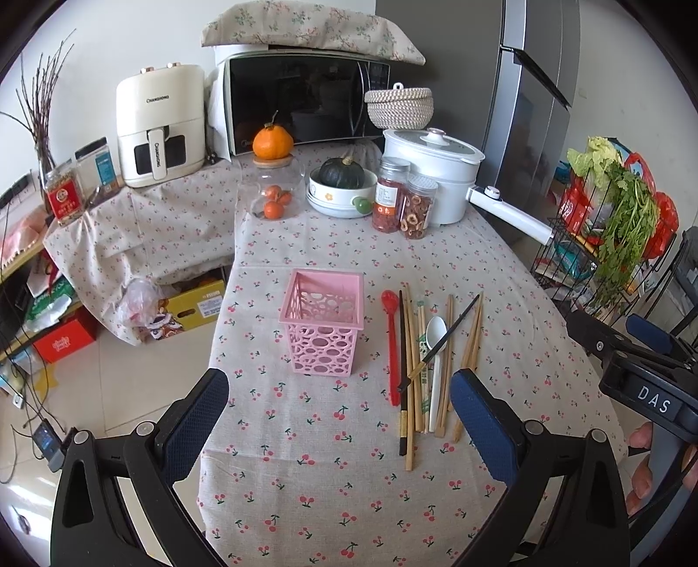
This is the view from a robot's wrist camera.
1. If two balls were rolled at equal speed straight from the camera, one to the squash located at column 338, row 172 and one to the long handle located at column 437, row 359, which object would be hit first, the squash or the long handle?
The long handle.
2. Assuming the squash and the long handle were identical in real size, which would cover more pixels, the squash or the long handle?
The long handle.
